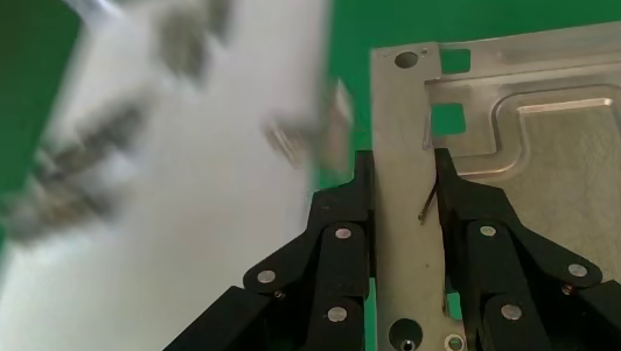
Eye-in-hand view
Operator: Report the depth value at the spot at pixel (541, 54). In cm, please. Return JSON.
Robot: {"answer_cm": 17.6}
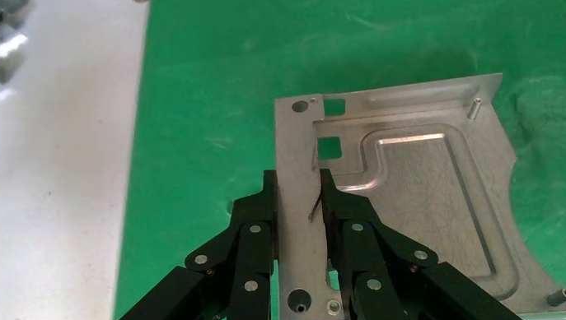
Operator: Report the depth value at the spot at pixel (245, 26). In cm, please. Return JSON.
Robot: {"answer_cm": 25.9}
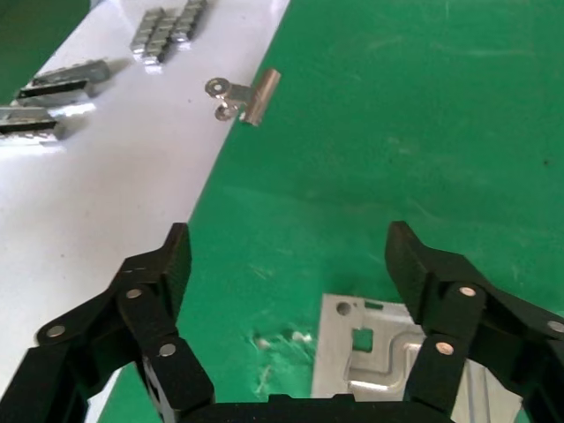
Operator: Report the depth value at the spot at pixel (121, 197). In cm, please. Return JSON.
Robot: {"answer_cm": 46.9}
